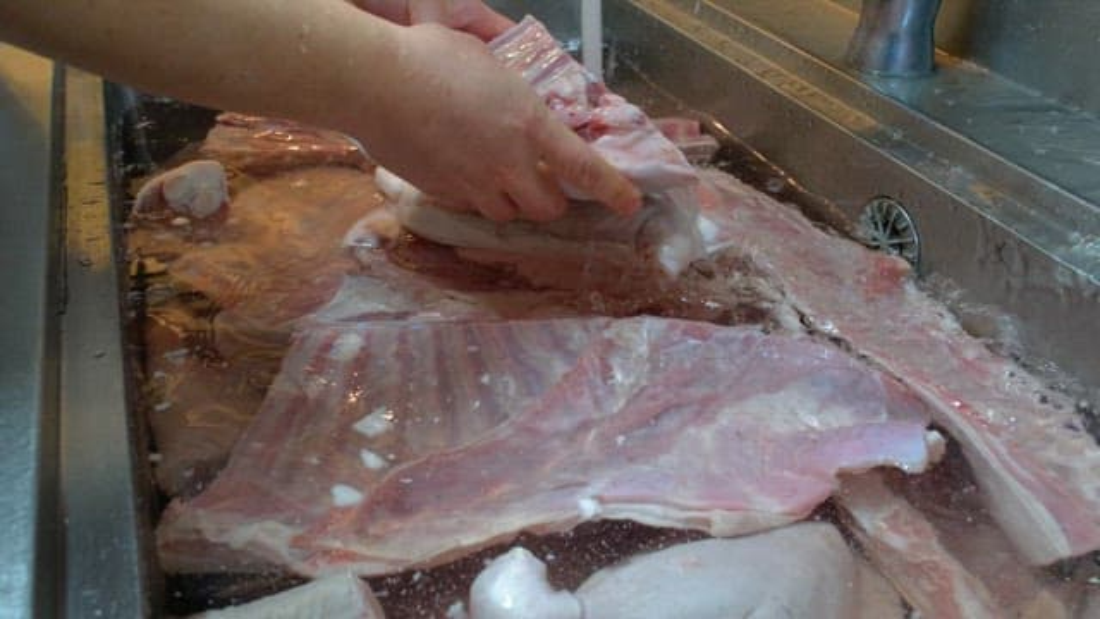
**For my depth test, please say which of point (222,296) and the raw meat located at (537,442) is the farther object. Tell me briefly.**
Point (222,296).

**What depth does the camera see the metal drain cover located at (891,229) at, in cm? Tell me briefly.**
Somewhere near 111.0 centimeters.

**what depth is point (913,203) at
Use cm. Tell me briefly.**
About 109.7 centimeters.

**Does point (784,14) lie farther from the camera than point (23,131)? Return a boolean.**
true

